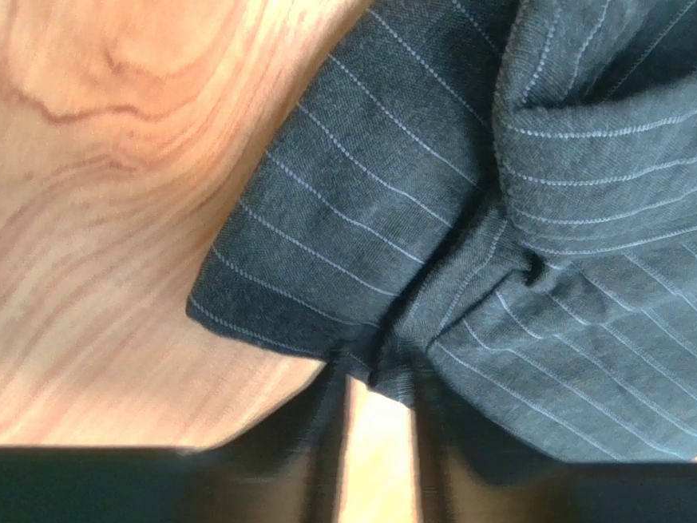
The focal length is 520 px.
How far is the pinstriped cloth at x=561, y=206 in front of your fingers, counting only the direction they point (cm)? 1.9 centimeters
Would the tool's pointing direction hit within 3 centimeters of the pinstriped cloth? Answer yes or no. No
